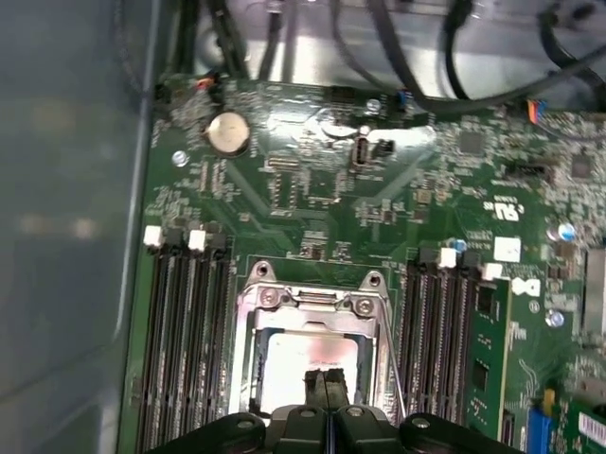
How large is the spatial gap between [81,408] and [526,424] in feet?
0.680

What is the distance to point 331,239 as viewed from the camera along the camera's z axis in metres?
0.188

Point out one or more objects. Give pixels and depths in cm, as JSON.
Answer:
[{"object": "cpu", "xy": [301, 363], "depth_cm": 17.7}]

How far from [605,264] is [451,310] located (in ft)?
0.252

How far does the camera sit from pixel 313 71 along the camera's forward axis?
0.206 metres

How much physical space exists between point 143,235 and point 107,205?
0.100 feet

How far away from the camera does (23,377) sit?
116 millimetres

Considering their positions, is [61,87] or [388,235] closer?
[61,87]

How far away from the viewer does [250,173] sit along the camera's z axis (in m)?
0.189

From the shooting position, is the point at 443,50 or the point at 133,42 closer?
the point at 133,42

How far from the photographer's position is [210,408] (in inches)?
7.19

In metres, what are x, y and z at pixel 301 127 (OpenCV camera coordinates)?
(0.000, -0.053, 0.190)

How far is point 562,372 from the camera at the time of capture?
0.187 metres

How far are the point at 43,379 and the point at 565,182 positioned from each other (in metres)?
0.245

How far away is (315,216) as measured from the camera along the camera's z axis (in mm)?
189

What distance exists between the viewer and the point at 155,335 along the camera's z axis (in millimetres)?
182

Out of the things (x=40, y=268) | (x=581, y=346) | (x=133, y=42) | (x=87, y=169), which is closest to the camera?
(x=40, y=268)

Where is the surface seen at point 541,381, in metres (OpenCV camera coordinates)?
(0.121, 0.076, 0.187)
